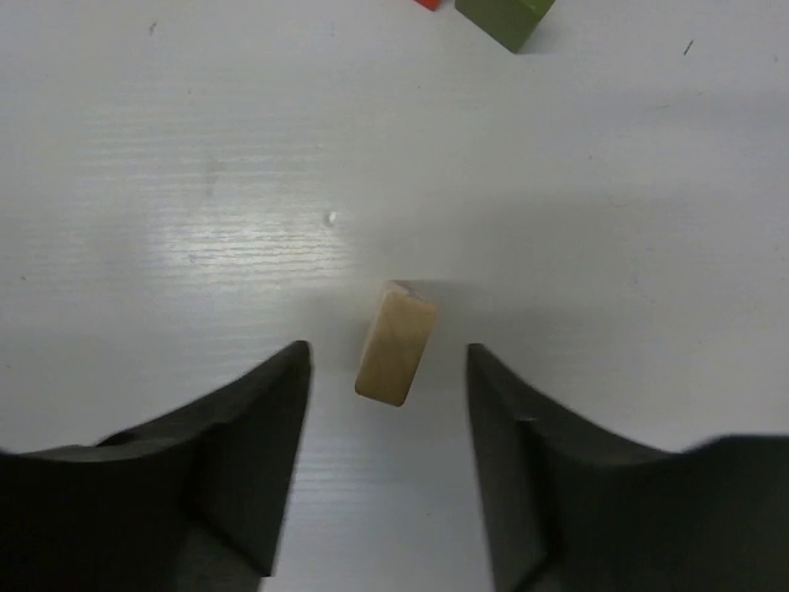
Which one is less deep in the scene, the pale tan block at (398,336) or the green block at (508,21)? the pale tan block
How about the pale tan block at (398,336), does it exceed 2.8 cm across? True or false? false
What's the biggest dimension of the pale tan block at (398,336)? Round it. roughly 3 cm
